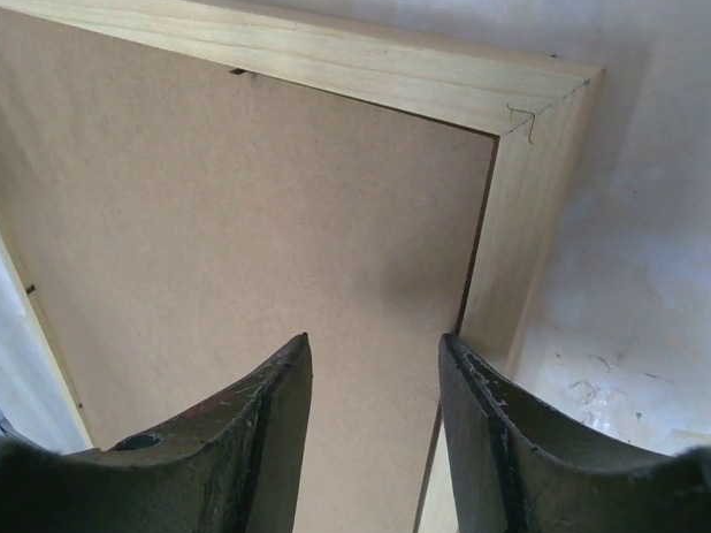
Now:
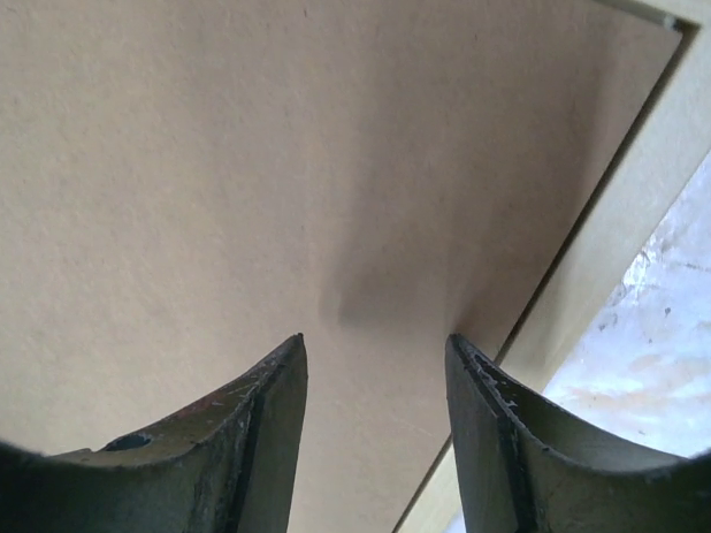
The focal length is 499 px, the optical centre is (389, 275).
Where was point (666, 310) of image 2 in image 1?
[637, 414]
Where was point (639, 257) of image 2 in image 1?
[597, 361]
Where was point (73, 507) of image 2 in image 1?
on the gripper
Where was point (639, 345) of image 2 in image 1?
hidden
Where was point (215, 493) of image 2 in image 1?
on the gripper
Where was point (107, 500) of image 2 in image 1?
on the gripper
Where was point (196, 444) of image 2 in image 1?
on the gripper
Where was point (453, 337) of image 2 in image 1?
on the gripper
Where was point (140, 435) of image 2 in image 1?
on the gripper
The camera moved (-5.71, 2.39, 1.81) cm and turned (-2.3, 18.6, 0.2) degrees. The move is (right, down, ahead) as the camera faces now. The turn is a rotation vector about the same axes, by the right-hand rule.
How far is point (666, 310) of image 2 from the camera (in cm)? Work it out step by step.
Same point in image 1: (637, 414)
Lens distortion: small
Corrected for the turn = (637, 414) rotated by (2.3, -18.6, -0.2) degrees = (457, 380)
Shift in x = 457 - 666 = -209 px
Pixels from centre = 457 - 389 = 68 px
Depth = (focal length * move right - pixels from centre * move ahead) / shift = (499 * (-5.71) - 68 * 1.81) / (-209) = (-2849.29 - 123.08) / (-209) = -2972.37 / (-209) = 14.2 cm
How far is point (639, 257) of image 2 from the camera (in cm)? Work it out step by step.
Same point in image 1: (597, 361)
Lens distortion: small
Corrected for the turn = (597, 361) rotated by (2.3, -18.6, -0.2) degrees = (424, 334)
Shift in x = 424 - 639 = -215 px
Pixels from centre = 424 - 389 = 35 px
Depth = (focal length * move right - pixels from centre * move ahead) / shift = (499 * (-5.71) - 35 * 1.81) / (-215) = (-2849.29 - 63.35) / (-215) = -2912.64 / (-215) = 13.5 cm
